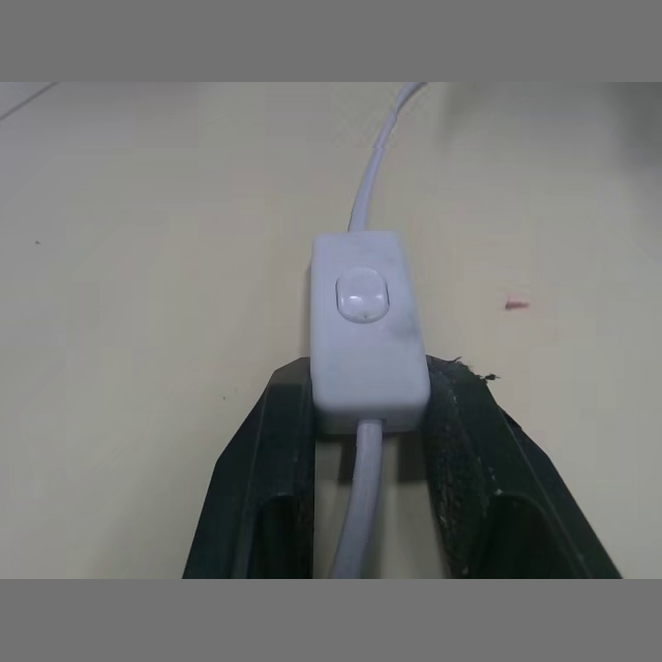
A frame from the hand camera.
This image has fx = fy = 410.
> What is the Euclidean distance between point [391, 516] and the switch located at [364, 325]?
4.0 cm
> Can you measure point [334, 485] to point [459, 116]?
15.8 cm
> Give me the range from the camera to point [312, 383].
7.9 cm
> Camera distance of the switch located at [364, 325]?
8.5 cm
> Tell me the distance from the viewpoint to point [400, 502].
8.5 cm
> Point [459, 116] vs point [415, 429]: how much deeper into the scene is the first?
8.8 cm
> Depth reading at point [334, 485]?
8.8 cm
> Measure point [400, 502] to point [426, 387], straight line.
2.7 cm
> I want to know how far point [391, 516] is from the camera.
8.4 cm
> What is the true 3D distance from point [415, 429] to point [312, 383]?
2.3 cm
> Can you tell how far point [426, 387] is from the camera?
7.6 cm
